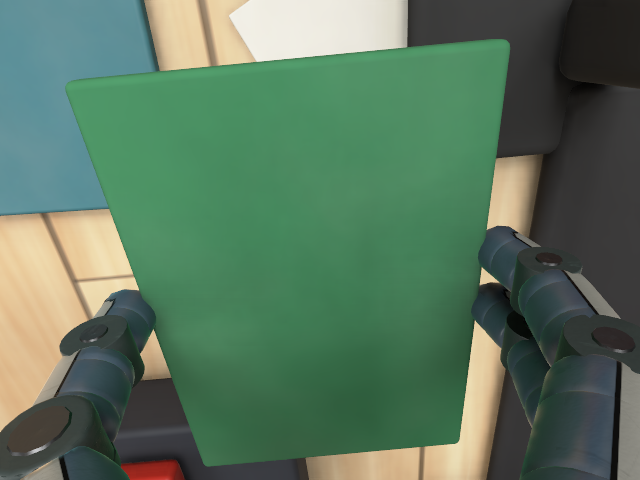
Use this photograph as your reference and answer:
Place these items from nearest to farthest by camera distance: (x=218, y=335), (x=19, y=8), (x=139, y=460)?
(x=218, y=335)
(x=19, y=8)
(x=139, y=460)

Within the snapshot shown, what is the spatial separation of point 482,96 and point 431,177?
0.021 meters

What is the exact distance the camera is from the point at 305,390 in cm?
13.2

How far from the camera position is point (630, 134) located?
20.8 centimetres

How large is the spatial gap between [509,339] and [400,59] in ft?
0.245

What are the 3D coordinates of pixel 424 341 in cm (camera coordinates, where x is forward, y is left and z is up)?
(12.3, -3.3, -3.2)

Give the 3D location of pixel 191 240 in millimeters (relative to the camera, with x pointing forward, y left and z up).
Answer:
(103, 34, 0)

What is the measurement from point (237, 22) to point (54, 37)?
0.287ft

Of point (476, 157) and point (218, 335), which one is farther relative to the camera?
point (218, 335)

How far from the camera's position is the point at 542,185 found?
22.7 centimetres

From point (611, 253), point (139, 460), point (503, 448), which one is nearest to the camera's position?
point (611, 253)

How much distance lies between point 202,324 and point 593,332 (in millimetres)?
97

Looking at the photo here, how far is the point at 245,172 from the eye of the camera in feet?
0.313

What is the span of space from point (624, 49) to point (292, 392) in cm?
17.8

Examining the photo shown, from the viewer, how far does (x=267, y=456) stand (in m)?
0.147

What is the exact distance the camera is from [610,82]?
161 mm

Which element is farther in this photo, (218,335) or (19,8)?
(19,8)

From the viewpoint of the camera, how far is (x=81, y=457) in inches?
2.55

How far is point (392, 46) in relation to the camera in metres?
0.198

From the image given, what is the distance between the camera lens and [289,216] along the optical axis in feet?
0.332

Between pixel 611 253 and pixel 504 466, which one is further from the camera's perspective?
pixel 504 466

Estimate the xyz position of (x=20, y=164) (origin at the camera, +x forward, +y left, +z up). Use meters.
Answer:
(0.212, 0.165, 0.041)

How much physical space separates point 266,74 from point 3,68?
7.29 inches
